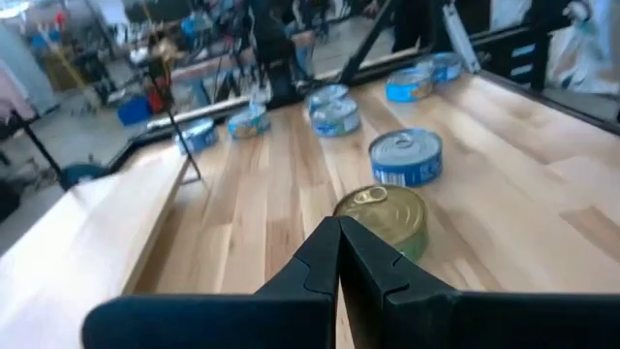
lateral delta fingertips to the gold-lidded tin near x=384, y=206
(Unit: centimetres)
That's 5.4cm right.
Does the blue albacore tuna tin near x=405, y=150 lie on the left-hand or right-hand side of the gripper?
That's right.
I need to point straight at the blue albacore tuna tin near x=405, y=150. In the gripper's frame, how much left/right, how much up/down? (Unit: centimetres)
It's 9.8cm right and 4.0cm down in the gripper's frame.
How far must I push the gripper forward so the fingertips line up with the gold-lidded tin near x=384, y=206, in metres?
Still 0.162m.
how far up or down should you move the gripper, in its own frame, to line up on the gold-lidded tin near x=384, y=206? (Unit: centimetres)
For the arm to point straight at the gold-lidded tin near x=384, y=206, its up/down shift in the gripper frame is 6.7cm down.
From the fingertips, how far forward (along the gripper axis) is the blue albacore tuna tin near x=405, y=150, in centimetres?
Estimated 26.0cm.
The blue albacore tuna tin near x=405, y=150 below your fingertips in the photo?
No.
